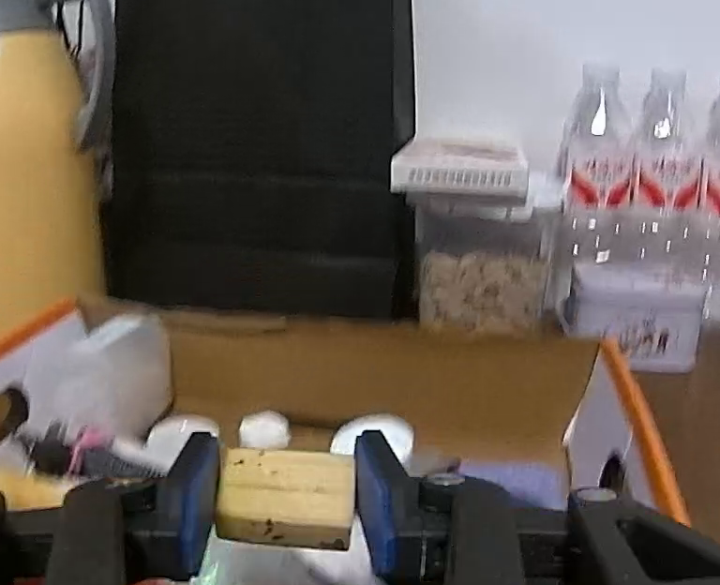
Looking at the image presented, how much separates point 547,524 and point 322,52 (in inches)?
18.85

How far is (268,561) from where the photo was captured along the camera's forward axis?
0.21 meters

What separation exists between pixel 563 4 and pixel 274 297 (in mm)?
364

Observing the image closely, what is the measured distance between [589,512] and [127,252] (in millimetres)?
572

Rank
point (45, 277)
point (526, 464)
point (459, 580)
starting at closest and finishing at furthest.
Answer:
point (459, 580)
point (526, 464)
point (45, 277)

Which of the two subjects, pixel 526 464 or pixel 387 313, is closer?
pixel 526 464

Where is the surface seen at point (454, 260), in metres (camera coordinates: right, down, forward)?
(0.072, -0.024, 0.528)

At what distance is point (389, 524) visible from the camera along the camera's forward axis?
0.10m

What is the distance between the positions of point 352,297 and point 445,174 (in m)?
0.13

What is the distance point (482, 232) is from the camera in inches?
20.22

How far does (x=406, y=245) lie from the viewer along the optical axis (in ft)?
1.82

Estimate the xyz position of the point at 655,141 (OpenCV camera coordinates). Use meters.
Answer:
(0.260, -0.129, 0.559)

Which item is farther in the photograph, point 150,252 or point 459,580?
point 150,252

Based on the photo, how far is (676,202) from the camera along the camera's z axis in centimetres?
54.6

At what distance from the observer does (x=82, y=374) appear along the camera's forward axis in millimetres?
348

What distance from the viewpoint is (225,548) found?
8.56 inches

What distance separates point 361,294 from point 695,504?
1.004 feet

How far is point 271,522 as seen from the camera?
0.12m

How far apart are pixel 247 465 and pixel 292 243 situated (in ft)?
1.45

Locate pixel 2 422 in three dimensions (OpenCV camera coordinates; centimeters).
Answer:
(-19.1, 7.1, 33.5)

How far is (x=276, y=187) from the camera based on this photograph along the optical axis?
55.5 cm

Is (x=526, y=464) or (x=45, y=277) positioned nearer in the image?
(x=526, y=464)

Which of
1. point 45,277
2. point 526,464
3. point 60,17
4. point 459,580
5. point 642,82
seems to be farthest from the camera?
point 642,82
